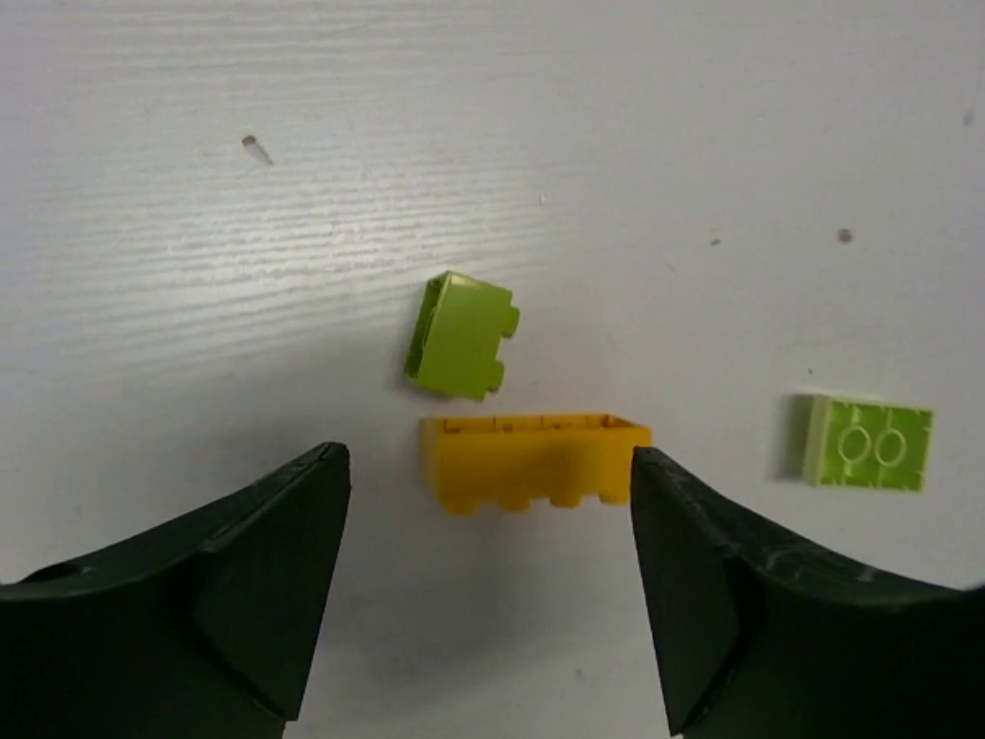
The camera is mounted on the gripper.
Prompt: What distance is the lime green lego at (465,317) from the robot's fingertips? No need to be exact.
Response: 5 centimetres, roughly.

